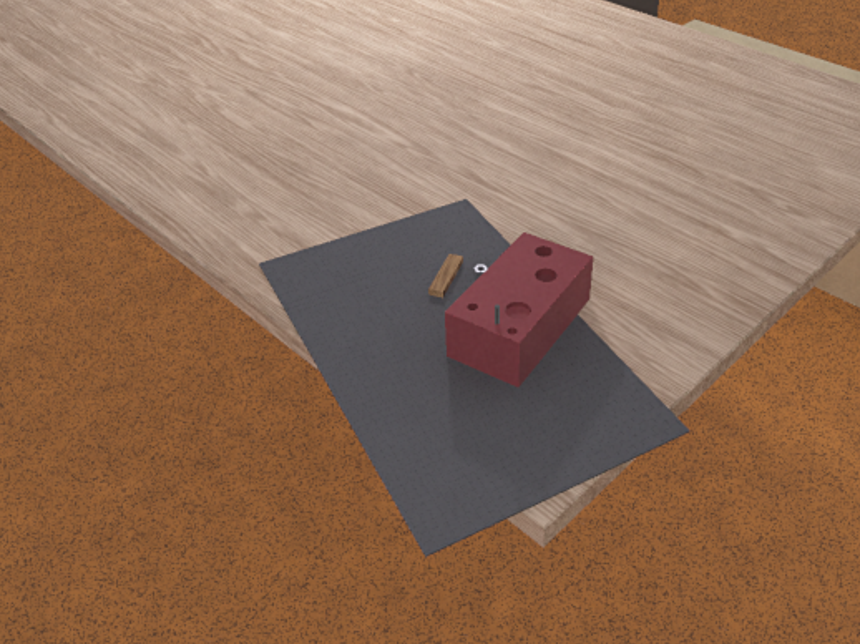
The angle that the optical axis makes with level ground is 42 deg.
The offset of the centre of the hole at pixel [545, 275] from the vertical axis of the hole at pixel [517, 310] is 2.3 inches.
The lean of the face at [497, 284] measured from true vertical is 90 deg.
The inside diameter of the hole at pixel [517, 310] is 1.0 inches.
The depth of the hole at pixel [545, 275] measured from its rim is 0.3 inches.
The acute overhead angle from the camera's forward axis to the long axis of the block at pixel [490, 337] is 37 deg.
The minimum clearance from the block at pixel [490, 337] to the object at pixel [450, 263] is 2.0 inches.
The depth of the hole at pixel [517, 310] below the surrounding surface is 0.2 inches.
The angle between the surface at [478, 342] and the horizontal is 90 deg.
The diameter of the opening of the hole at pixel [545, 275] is 0.8 inches.
